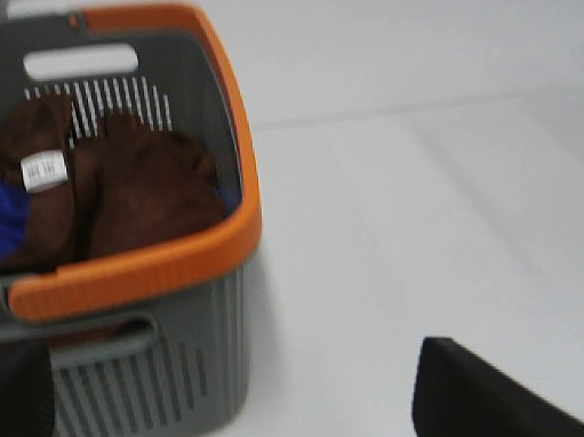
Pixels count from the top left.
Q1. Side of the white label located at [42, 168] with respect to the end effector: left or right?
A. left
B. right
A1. A

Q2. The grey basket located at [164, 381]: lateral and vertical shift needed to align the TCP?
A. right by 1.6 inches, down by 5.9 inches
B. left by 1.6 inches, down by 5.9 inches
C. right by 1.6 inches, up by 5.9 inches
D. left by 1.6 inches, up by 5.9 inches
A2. B

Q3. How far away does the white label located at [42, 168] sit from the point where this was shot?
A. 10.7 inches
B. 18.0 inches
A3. B

